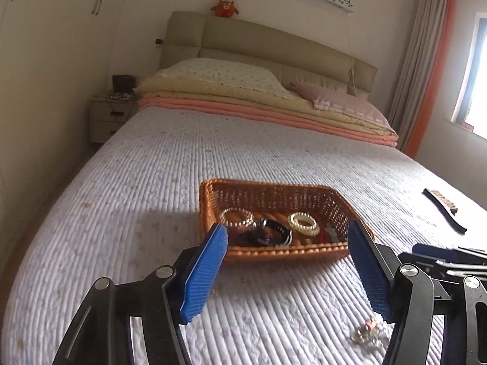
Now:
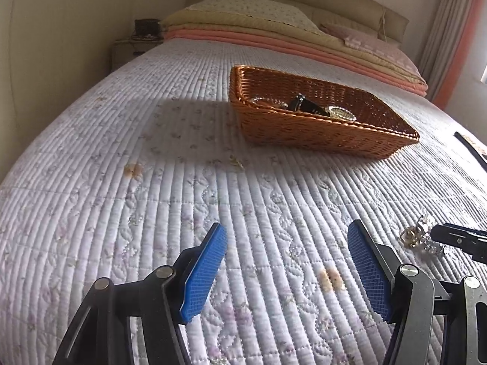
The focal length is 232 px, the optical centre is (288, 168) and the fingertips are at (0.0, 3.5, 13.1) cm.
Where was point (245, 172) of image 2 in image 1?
[221, 297]
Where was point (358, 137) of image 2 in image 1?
[316, 255]
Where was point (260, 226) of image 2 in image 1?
[236, 345]
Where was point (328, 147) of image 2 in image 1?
[290, 261]
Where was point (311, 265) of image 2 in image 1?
out of view
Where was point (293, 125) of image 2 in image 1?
[257, 257]
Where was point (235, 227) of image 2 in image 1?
[218, 348]
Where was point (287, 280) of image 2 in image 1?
out of view
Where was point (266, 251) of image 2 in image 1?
out of view
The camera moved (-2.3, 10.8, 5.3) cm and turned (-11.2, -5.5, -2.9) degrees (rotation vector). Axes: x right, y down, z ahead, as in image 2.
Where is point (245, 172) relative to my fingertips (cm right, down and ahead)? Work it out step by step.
In image 1: (221, 297)
Lens distortion: too large to triangulate
Depth by eye ≈ 24.3 cm
Right of the camera = (x − centre x) × depth ÷ focal length = (245 − 288) × 24.3 ÷ 232 = -4.5 cm
Down from the camera = (y − centre y) × depth ÷ focal length = (172 − 168) × 24.3 ÷ 232 = 0.4 cm
Offset = (right, down, depth) − fingertips = (-4.5, 0.4, 24.3) − (0.0, 3.5, 13.1) = (-4.5, -3.1, 11.2) cm
Would the fingertips close on that exact spot? no
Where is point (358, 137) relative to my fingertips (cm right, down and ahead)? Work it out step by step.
In image 1: (316, 255)
Lens distortion: too large to triangulate
Depth by eye ≈ 29.4 cm
Right of the camera ≈ 9.3 cm
Down from the camera ≈ -4.1 cm
Offset = (right, down, depth) − fingertips = (9.3, -4.1, 29.4) − (0.0, 3.5, 13.1) = (9.3, -7.6, 16.3) cm
Would the fingertips close on that exact spot? no
